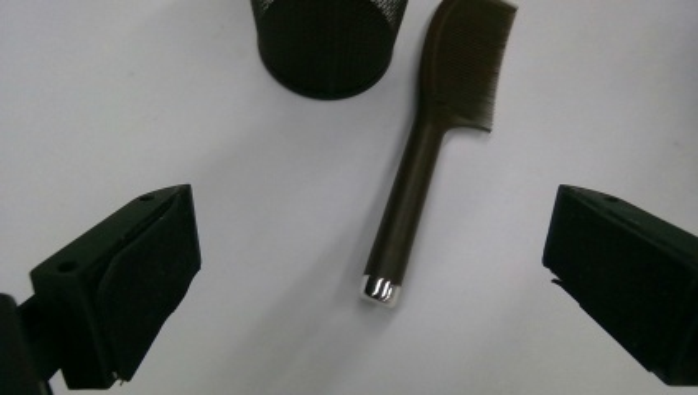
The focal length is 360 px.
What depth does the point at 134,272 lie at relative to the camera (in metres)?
0.07

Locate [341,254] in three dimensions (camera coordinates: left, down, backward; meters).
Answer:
(0.004, 0.029, -0.186)

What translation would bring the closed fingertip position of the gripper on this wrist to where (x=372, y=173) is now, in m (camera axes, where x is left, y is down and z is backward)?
(-0.003, -0.016, -0.089)

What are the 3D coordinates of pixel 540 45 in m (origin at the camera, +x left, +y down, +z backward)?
(-0.128, -0.102, -0.237)

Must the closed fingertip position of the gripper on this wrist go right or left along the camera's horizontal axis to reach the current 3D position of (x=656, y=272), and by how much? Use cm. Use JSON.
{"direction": "right", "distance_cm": 4.7}

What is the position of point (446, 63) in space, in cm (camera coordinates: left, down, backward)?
(-5.9, -8.2, -21.6)

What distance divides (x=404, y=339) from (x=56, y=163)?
202 millimetres

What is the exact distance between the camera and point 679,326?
2.46 inches

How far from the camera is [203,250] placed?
0.592 feet

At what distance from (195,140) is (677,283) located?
0.663 feet

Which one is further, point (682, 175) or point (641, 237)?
point (682, 175)

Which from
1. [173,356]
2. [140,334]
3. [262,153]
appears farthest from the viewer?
[262,153]

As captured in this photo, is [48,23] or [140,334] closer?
[140,334]

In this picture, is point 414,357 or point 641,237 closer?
point 641,237

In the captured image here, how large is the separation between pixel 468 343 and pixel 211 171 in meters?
0.16

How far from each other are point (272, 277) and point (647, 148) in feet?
0.79

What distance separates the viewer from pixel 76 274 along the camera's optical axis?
55 mm

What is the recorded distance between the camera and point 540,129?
218 millimetres

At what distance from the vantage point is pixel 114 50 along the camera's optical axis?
21.0cm

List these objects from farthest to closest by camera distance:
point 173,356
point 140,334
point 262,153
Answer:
point 262,153
point 173,356
point 140,334

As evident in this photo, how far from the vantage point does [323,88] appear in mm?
203

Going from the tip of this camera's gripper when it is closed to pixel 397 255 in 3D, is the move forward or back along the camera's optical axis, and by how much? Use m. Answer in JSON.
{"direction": "forward", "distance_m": 0.056}

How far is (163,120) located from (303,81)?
0.267 feet

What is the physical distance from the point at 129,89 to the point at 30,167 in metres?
0.06

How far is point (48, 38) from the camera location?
20.9 cm

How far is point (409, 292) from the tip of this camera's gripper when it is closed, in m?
0.09

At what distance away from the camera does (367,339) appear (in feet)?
0.57
